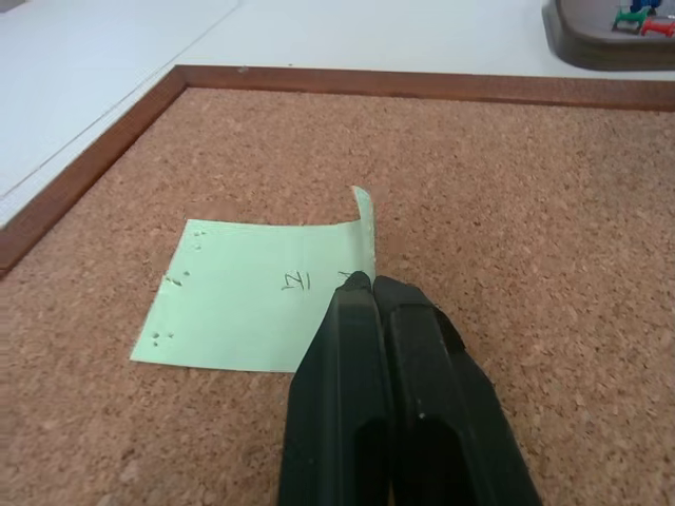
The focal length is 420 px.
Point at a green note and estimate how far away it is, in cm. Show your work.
Location: (245, 294)
Edge pixels: (148, 315), (373, 269)
Size in pixels = sqrt((373 - 148)^2 + (315 - 269)^2) = 230 px
Actual size ≈ 6.5 cm
Distance from the camera = focal length * actual size / size in pixels = 420 * 6.5 / 230 = 11.9 cm
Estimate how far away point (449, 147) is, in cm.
15.2
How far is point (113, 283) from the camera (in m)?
0.128
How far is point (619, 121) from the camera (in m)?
0.151
